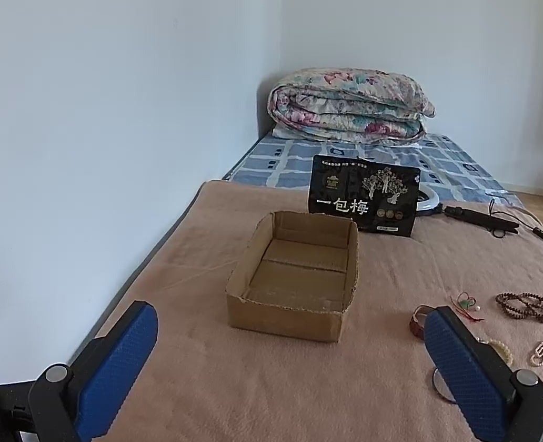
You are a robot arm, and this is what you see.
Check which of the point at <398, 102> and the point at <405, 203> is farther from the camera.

point at <398, 102>

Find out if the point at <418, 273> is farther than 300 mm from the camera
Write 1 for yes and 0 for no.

1

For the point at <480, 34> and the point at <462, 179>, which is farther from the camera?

point at <480, 34>

